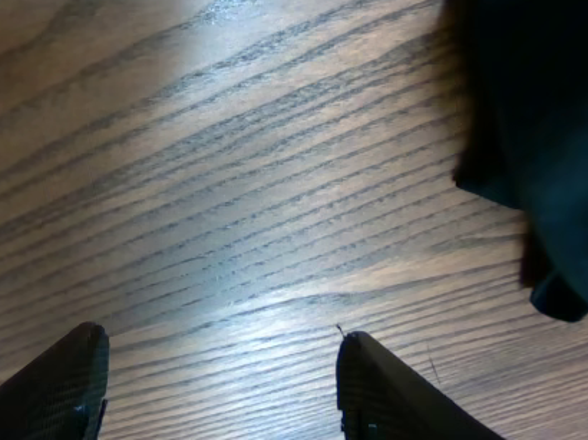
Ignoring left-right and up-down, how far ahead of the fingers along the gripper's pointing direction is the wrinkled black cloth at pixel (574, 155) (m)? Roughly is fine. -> 0.06 meters
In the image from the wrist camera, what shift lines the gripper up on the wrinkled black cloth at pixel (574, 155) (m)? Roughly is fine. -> Right 0.11 meters, then up 0.02 meters
